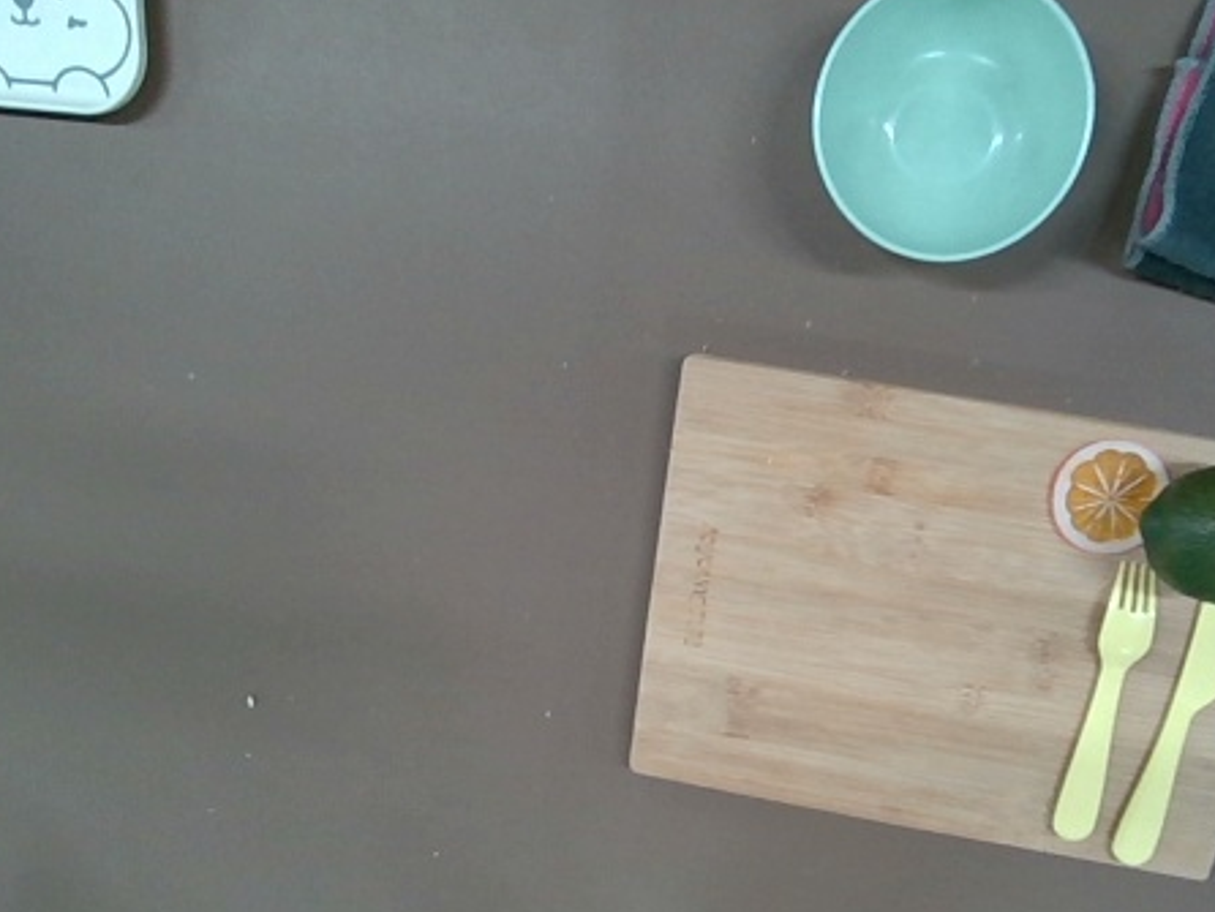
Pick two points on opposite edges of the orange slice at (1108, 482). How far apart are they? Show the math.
Real size ≈ 5.7 cm
Opposite edges: (1079, 548), (1127, 441)
Size in pixels = sqrt((1127 - 1079)^2 + (548 - 441)^2) = 117 px
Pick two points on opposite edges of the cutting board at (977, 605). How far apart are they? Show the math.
Real size ≈ 23.7 cm
Opposite edges: (938, 830), (1013, 407)
Size in pixels = sqrt((1013 - 938)^2 + (830 - 407)^2) = 430 px
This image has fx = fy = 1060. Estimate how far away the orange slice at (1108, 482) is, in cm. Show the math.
Depth = focal length * real size / size in pixels = 1060 * 5.7 / 117 = 51.6 cm
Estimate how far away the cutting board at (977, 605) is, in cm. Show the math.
Depth = focal length * real size / size in pixels = 1060 * 23.7 / 430 = 58.4 cm
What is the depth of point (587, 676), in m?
0.61
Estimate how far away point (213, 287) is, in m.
0.58
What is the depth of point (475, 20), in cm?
52.0
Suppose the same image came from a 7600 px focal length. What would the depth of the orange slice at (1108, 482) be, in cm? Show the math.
Depth = focal length * real size / size in pixels = 7600 * 5.7 / 117 = 370.3 cm
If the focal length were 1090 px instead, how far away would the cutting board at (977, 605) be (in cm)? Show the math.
Depth = focal length * real size / size in pixels = 1090 * 23.7 / 430 = 60.1 cm
